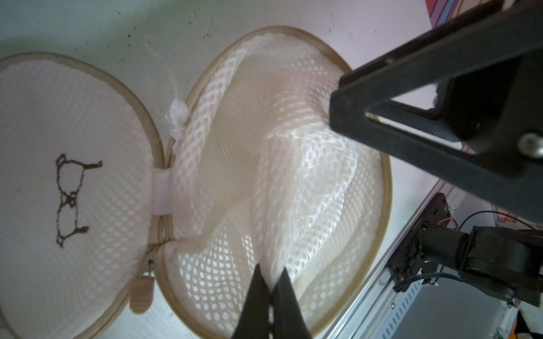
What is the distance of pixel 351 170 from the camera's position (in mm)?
123

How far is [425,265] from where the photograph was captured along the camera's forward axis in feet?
1.231

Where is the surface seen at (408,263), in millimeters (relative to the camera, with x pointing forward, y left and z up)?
(348, -245, -157)

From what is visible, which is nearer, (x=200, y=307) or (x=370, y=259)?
(x=200, y=307)

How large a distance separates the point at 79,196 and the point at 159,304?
4.88 inches

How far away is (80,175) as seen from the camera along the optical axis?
0.133 metres

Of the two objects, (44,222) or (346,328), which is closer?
(44,222)

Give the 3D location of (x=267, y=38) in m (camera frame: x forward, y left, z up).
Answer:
(0.100, 0.002, 0.064)

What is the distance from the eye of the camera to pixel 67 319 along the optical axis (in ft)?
0.399

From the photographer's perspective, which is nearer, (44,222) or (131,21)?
(44,222)

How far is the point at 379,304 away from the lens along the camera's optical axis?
337 millimetres

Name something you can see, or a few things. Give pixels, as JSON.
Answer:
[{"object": "laundry bag", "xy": [292, 176]}]

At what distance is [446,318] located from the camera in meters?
0.440

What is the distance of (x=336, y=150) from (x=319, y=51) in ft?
0.175

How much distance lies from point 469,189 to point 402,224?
333mm

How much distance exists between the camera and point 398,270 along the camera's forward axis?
346mm

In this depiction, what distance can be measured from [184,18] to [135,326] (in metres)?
0.282

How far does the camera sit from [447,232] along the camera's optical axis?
0.333 m
